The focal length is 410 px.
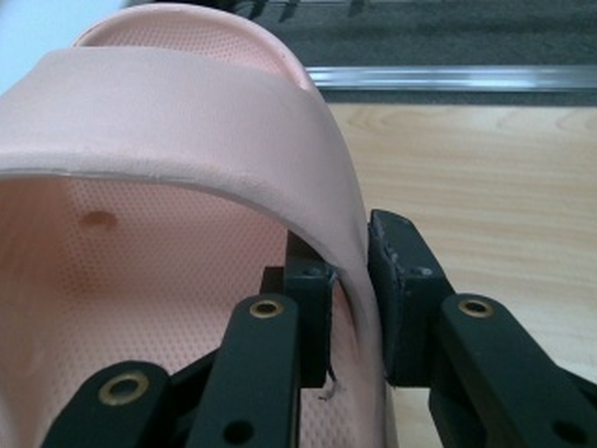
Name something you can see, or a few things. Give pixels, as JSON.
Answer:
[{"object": "pink slipper", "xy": [153, 187]}]

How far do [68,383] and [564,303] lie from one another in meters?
0.268

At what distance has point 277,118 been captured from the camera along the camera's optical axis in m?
0.092

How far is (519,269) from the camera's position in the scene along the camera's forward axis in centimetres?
26.4

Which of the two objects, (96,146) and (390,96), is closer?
(96,146)

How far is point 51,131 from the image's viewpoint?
0.074 m

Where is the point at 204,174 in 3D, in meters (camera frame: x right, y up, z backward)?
(-0.017, 0.009, -0.073)

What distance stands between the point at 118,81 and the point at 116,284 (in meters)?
0.109

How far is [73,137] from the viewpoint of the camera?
0.073 metres

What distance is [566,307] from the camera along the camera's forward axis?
246 mm

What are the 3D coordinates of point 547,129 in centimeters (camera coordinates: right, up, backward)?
(19.4, 7.3, -30.5)

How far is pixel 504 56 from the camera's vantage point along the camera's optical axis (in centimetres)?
115.0

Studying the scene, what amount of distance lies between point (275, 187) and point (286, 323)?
2.5cm

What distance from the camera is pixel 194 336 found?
166mm

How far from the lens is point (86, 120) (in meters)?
0.076

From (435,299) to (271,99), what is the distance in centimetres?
5.8

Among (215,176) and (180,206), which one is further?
(180,206)

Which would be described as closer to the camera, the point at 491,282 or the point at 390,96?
the point at 491,282
